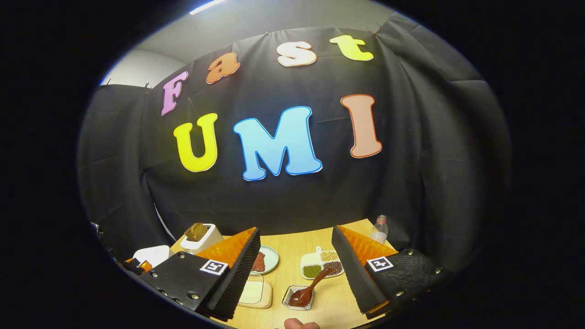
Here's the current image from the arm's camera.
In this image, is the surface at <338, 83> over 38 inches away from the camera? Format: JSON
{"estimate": false}
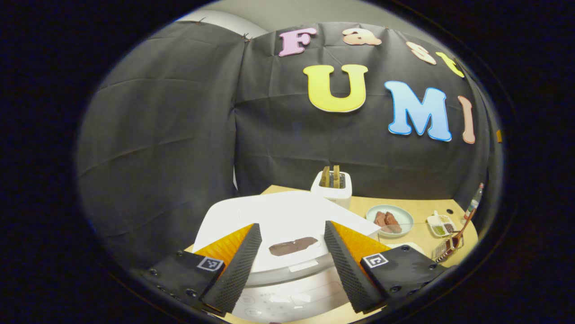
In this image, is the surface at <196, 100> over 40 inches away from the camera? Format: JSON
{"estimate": false}
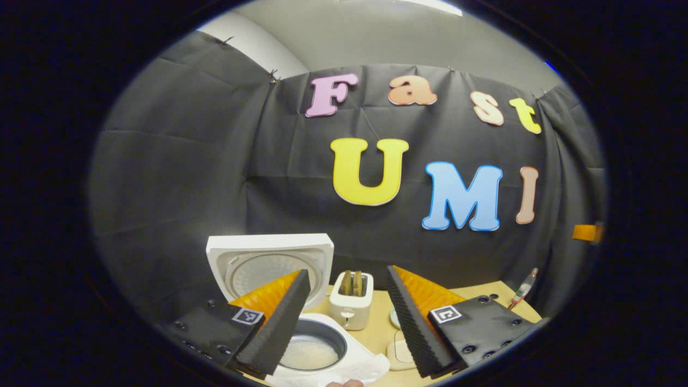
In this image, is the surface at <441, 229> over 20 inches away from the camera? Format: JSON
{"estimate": true}
